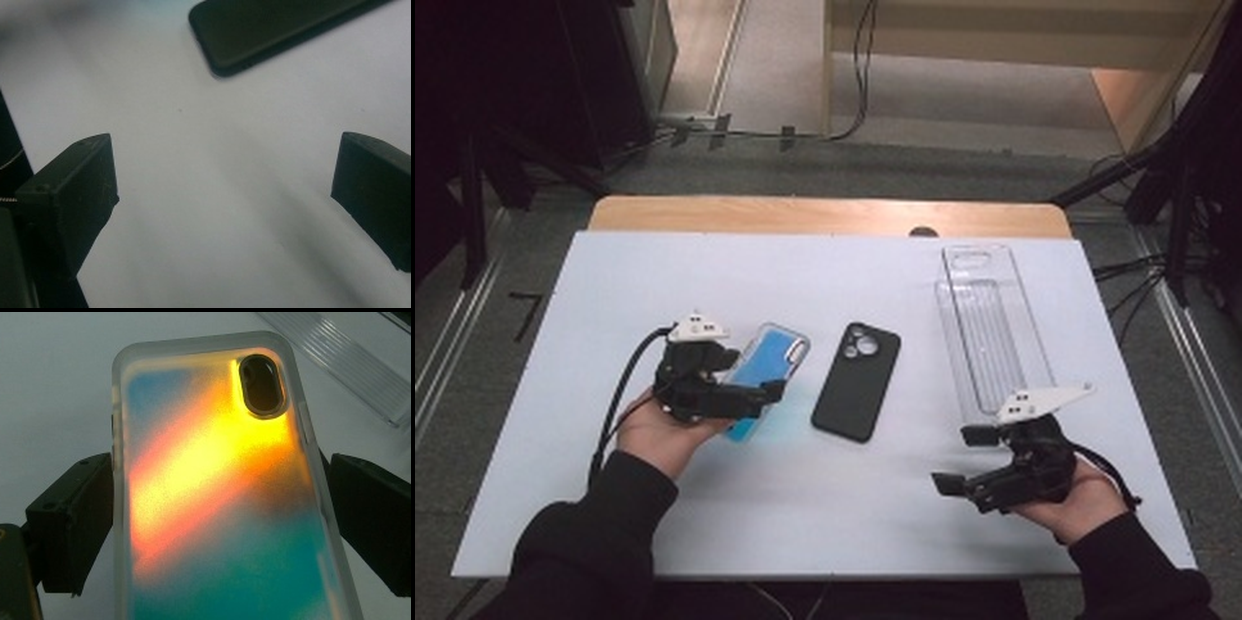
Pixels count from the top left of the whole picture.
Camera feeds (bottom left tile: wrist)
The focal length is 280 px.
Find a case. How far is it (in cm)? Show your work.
Location: (221, 491)
Opposite edges: (115, 478), (324, 475)
Size in the image = √((324 - 115)² + (478 - 475)²) = 209 px
True size ≈ 6.5 cm
Distance from the camera = focal length · true size / size in the image = 280 · 6.5 / 209 = 8.7 cm
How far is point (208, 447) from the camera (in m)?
0.090
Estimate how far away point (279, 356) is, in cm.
9.6
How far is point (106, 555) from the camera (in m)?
0.156
